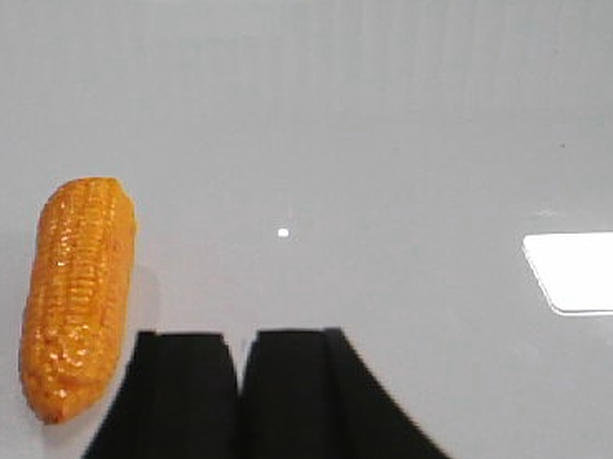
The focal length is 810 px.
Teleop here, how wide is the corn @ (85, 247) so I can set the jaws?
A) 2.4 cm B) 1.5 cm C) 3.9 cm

C

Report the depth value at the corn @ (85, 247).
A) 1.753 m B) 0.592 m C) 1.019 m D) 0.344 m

D

